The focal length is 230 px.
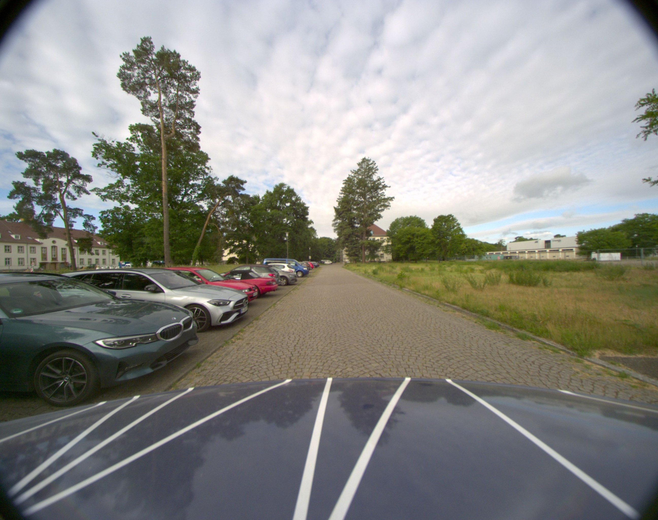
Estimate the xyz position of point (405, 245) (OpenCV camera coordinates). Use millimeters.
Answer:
(22211, -4902, 68330)

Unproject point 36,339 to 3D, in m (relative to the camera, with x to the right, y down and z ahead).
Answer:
(-3.30, 0.87, 2.60)

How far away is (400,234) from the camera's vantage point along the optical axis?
68.7 metres

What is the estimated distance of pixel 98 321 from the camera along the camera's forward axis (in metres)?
3.22

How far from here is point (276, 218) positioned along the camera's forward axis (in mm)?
74381

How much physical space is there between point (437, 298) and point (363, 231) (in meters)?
56.8

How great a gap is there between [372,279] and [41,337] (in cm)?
1823

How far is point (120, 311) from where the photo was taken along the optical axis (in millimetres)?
3850

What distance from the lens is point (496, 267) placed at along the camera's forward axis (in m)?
24.4

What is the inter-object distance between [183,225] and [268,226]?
23844 millimetres

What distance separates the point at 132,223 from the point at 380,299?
73.6 meters

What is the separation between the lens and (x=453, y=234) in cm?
5181

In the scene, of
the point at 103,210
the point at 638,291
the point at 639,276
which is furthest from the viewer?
the point at 103,210

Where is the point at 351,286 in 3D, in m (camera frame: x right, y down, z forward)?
(1.32, 1.45, 14.15)

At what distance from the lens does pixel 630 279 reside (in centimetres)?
1089

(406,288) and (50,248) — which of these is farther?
(50,248)

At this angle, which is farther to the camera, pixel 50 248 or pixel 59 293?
pixel 50 248

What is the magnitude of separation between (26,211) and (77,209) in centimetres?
575

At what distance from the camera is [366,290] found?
12343mm

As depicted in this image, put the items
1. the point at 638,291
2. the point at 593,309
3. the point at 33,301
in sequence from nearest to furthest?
the point at 33,301 → the point at 593,309 → the point at 638,291

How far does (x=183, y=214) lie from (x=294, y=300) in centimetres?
4507

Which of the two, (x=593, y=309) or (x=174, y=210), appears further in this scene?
(x=174, y=210)

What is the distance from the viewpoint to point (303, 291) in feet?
42.2
